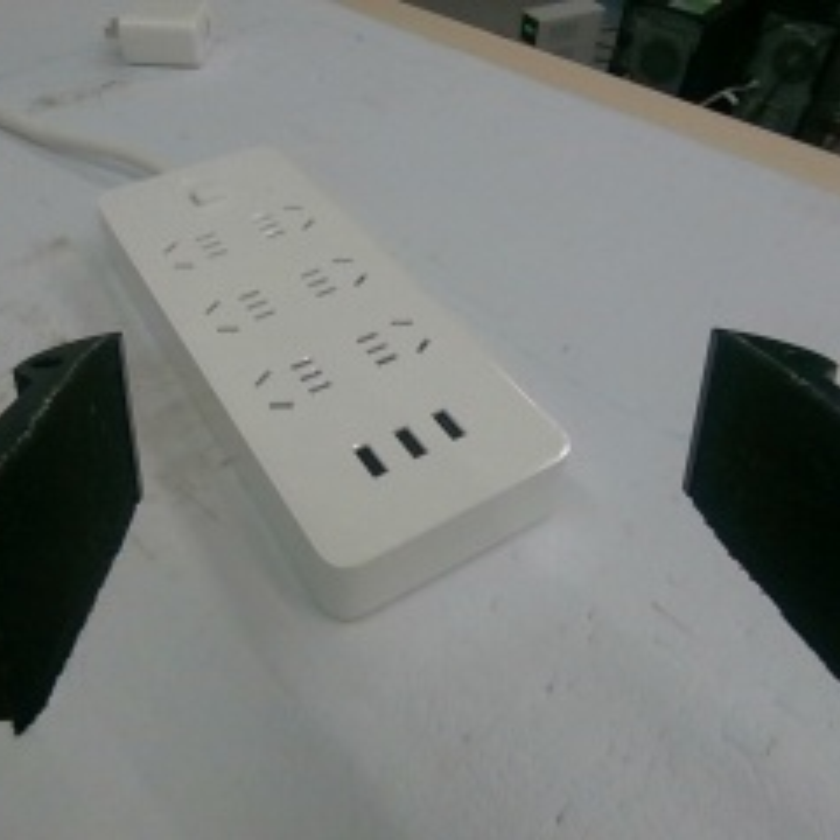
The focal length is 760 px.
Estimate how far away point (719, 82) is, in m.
1.543
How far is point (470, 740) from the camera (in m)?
0.201
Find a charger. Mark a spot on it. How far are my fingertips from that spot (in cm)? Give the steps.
Where the fingertips would meet: at (412, 463), depth: about 11.2 cm
Charger: at (176, 43), depth: about 46.8 cm
Ahead = object depth - fingertip depth = 46.8 - 11.2 = 35.6 cm
Right of the fingertips: about -11.7 cm
Down from the fingertips: about -23.8 cm
Total distance = sqrt(ahead^2 + right^2 + down^2) = sqrt(35.6^2 + (-11.7)^2 + (-23.8)^2) = 44.4 cm
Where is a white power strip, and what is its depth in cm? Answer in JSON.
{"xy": [386, 435], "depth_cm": 23.2}
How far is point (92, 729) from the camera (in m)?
0.203
